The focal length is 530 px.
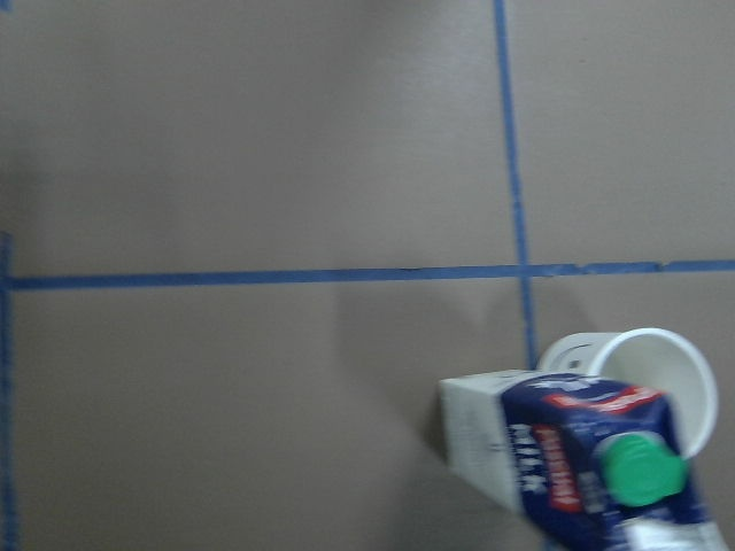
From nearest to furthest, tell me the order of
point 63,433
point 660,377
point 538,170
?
point 63,433
point 660,377
point 538,170

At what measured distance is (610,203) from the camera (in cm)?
45.3

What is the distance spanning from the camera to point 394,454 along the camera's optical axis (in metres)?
0.410

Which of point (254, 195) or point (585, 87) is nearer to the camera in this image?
point (254, 195)

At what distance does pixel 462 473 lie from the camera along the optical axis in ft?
1.290

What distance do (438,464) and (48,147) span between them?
1.262 feet

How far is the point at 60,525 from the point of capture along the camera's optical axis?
0.379 m

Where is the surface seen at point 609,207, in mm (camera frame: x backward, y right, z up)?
(-453, 204, 61)

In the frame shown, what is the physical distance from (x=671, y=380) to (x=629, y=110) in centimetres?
23.2

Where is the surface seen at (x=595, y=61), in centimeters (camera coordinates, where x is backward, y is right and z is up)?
(-46.6, 19.9, 19.0)

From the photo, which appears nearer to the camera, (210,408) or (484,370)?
(210,408)

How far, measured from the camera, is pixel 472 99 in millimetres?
448

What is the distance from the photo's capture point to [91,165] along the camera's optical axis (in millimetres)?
408

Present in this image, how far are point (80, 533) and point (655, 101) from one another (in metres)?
0.576

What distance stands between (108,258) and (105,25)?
18.6 centimetres

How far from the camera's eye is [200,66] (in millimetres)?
426

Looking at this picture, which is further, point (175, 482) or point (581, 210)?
point (581, 210)

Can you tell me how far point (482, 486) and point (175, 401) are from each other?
0.748 feet

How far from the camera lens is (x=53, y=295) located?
395 mm

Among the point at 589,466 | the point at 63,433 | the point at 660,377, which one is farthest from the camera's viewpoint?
the point at 660,377

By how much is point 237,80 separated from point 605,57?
31.7cm

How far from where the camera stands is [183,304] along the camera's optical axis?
0.404 m

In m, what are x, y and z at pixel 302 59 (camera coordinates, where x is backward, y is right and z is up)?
(-0.435, -0.053, 0.179)
